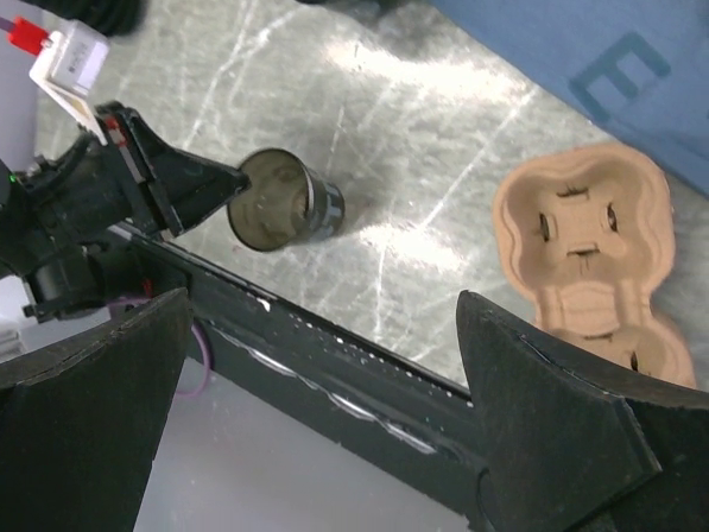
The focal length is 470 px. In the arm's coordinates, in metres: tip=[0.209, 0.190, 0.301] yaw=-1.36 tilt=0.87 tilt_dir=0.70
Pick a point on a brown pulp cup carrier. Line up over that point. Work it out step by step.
Brown pulp cup carrier: pixel (583, 214)
Where the gripper would land: (501, 226)
Error right in the picture ≈ 0.064 m
Error up in the picture ≈ 0.015 m
Picture right, in the arm's axes = (cos(yaw), sin(yaw)) = (cos(-1.36), sin(-1.36)) = (0.209, -0.978)
Picture up, in the arm's axes = (-sin(yaw), cos(yaw)) = (0.978, 0.209)
Move = error right × picture right + error up × picture up = 0.064 × (0.209, -0.978) + 0.015 × (0.978, 0.209) = (0.028, -0.059) m
Target = tip + move = (0.209, 0.190) + (0.028, -0.059) = (0.237, 0.131) m
Distance to move = √(0.028² + (-0.059)²) = 0.065 m
Already lined up (within 0.02 m)? 0.065 ≥ 0.02, so no
